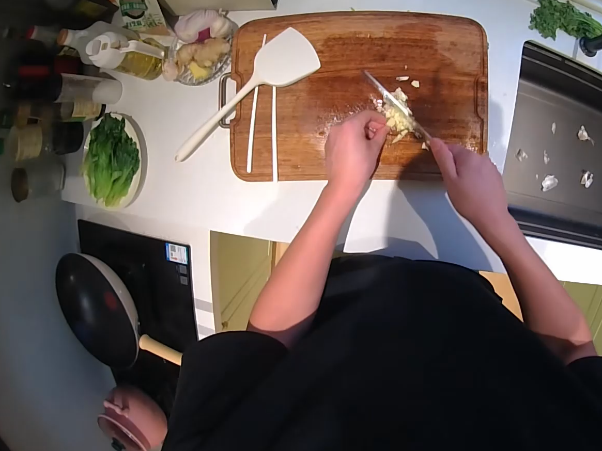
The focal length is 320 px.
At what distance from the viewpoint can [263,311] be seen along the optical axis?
16.11 inches

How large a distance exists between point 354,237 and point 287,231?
122mm

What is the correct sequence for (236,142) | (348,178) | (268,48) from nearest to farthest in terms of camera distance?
1. (348,178)
2. (268,48)
3. (236,142)

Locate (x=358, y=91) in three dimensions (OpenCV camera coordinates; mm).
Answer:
(84, -218, 480)

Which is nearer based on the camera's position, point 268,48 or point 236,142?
point 268,48

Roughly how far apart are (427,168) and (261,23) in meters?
0.390

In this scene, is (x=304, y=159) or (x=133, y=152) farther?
(x=133, y=152)

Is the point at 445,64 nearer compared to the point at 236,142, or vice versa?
the point at 445,64

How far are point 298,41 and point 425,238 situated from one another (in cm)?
41.2

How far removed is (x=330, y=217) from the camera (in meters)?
0.428

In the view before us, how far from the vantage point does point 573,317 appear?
0.905 feet

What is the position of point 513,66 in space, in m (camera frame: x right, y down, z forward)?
(0.358, -0.294, 0.424)

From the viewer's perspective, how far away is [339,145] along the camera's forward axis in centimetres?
43.1

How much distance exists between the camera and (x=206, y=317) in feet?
2.559

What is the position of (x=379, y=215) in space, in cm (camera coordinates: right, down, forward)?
(13.8, -1.7, 55.2)

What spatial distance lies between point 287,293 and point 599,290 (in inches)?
51.83

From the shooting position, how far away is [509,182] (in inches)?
25.89

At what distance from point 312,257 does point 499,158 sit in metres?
0.379

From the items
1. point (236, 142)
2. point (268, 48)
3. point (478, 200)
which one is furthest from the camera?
point (236, 142)

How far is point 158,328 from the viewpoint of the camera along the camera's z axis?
0.799 metres

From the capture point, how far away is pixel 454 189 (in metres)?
0.360

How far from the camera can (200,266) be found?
2.449 feet

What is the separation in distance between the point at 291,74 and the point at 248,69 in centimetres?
8.5
